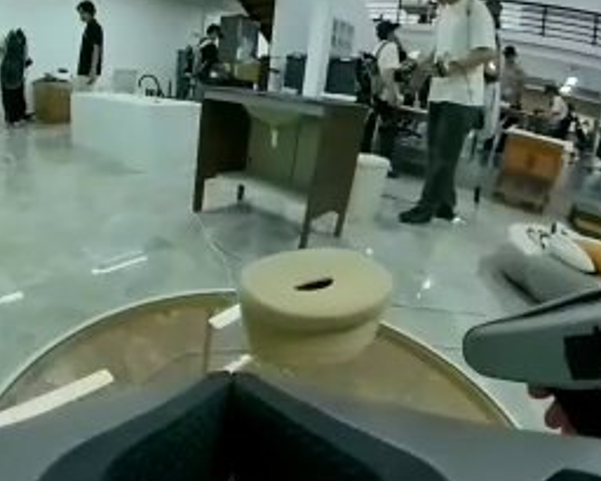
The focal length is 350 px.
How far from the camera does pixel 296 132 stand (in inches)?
82.46

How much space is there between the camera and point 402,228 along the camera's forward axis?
252.6 cm

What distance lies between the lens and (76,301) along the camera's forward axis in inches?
44.31

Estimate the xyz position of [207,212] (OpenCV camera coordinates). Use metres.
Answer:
(-0.577, -0.174, 2.168)

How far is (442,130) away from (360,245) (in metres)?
1.121

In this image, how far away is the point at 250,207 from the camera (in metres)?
2.372

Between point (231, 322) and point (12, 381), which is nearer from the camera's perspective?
point (12, 381)

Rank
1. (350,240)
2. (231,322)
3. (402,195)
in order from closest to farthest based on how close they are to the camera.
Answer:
(231,322)
(350,240)
(402,195)

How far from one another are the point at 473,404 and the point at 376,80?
387.2cm

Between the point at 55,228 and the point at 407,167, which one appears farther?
the point at 407,167

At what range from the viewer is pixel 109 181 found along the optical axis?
2397mm

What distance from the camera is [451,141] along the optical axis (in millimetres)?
2496

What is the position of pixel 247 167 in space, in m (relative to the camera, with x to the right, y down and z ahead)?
(-0.355, -0.501, 2.390)

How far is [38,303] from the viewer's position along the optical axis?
105.5 centimetres

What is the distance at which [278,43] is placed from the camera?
5.240 m

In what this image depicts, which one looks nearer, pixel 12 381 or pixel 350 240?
pixel 12 381

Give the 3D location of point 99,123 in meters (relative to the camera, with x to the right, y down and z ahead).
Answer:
(-1.904, -1.128, 2.936)

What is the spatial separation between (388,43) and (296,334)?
408.3cm

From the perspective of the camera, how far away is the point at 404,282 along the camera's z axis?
178.9 centimetres

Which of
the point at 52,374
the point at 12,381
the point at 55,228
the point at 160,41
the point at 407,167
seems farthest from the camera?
the point at 160,41

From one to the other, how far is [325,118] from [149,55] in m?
5.489

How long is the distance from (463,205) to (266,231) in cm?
230.7

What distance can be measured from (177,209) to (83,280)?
0.956 metres
